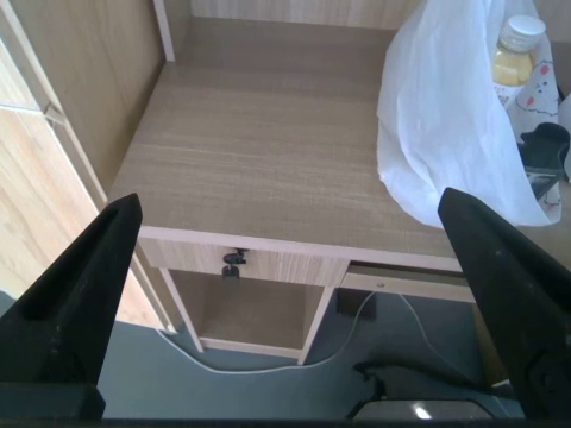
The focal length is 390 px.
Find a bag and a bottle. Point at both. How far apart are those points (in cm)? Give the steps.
Bag: pixel (446, 144), depth ≈ 39.7 cm
Bottle: pixel (522, 30), depth ≈ 39.3 cm
Offset across the image ≈ 13.9 cm
Depth offset = 39.7 − 39.3 = 0.4 cm
Total distance = √(offset across the image² + depth offset²) = √(13.9² + 0.4²) = 13.9 cm
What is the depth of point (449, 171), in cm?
39.9
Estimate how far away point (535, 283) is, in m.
0.087
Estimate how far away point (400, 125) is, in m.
0.455
